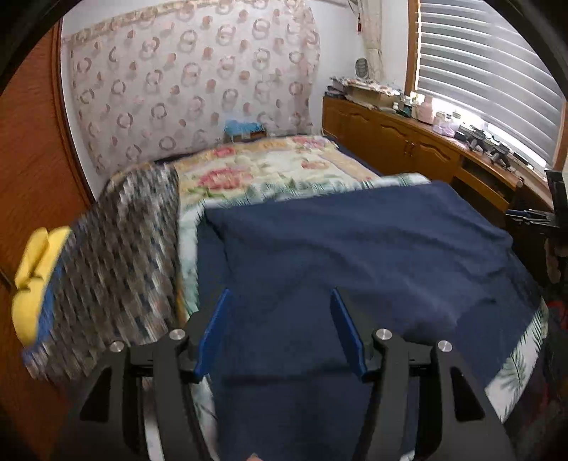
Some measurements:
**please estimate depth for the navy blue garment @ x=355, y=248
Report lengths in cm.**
about 27.5cm

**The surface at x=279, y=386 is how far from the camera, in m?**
about 0.154m

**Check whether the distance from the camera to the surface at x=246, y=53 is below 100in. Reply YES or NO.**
YES

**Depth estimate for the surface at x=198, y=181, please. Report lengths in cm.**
about 98.1cm

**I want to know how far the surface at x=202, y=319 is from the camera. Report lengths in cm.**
about 8.5cm

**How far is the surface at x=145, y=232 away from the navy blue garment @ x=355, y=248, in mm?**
about 251mm

